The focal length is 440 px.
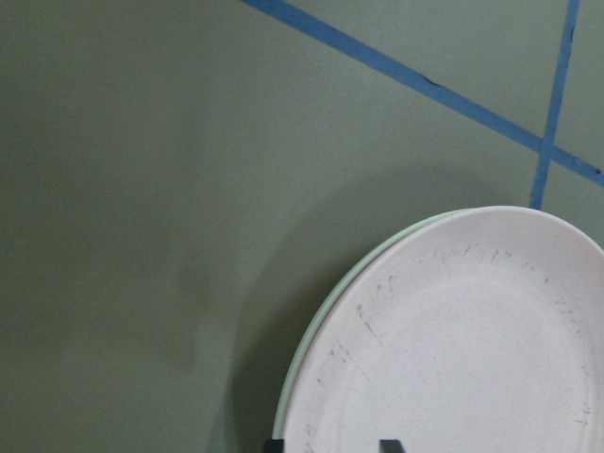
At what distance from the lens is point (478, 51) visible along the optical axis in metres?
0.255

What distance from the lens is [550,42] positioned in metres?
0.277

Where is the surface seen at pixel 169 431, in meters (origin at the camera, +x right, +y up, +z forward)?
(-0.058, -0.088, 0.191)

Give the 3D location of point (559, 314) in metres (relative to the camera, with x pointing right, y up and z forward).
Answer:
(0.148, -0.049, 0.252)

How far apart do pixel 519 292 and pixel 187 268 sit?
0.178 m

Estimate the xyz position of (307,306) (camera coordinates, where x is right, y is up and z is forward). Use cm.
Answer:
(0.2, -3.8, 21.5)

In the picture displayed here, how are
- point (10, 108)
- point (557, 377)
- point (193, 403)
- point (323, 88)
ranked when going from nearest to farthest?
1. point (10, 108)
2. point (193, 403)
3. point (323, 88)
4. point (557, 377)

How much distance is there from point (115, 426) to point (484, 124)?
0.246 meters

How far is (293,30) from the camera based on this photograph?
0.214m

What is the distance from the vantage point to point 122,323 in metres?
0.184

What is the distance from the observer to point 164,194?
0.626ft

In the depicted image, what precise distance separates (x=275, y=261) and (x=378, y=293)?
51mm

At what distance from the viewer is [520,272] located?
23.7 cm

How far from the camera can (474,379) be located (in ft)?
0.778

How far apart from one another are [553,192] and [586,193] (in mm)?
31

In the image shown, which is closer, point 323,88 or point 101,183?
point 101,183

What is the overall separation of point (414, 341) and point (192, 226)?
12.3 centimetres

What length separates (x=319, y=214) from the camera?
0.218m

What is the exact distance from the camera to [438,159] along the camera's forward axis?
0.803 feet

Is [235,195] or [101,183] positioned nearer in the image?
[101,183]

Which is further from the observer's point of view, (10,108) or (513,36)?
(513,36)

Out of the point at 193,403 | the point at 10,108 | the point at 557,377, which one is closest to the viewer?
the point at 10,108

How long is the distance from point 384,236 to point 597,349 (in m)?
0.151
